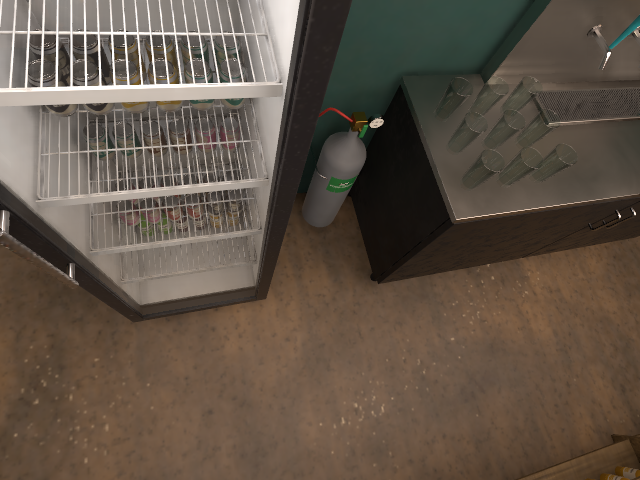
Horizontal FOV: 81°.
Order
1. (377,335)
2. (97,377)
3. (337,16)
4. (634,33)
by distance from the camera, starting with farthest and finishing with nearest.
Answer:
(377,335) → (97,377) → (634,33) → (337,16)

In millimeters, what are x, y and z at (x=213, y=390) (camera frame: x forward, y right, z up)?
(1747, -496, -701)

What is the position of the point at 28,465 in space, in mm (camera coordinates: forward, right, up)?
(1513, -1176, -910)

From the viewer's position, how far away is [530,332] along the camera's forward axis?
2.186m

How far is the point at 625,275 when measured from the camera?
248.3 cm

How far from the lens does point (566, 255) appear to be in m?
2.449

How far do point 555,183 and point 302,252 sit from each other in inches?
48.38

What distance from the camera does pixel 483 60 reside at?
1.512m

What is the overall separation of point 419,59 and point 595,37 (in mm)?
640

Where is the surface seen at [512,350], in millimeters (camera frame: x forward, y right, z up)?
(2121, 1089, -625)

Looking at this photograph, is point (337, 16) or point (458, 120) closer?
point (337, 16)

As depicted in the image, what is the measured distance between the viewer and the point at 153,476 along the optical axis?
158.1 centimetres

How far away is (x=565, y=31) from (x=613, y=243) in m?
1.820

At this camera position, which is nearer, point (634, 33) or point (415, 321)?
point (634, 33)

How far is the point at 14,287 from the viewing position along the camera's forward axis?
1.743 meters

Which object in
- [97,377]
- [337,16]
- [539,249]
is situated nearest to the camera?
[337,16]

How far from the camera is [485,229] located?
1.463m

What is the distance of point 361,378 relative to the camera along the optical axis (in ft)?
6.232

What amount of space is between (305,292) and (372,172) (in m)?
0.719

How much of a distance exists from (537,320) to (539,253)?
1.308ft

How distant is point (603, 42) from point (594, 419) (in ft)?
6.252

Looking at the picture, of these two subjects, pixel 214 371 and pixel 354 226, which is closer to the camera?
pixel 214 371

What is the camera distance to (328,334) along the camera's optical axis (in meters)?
1.950
